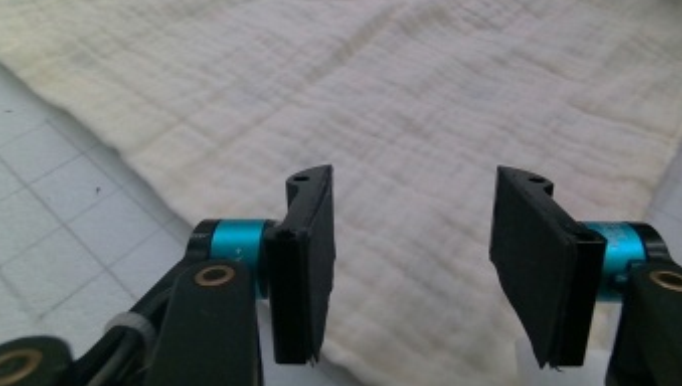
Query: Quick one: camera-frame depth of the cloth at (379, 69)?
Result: Around 19.8 centimeters
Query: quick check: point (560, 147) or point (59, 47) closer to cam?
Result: Point (560, 147)
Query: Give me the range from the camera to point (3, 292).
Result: Around 13.2 centimeters
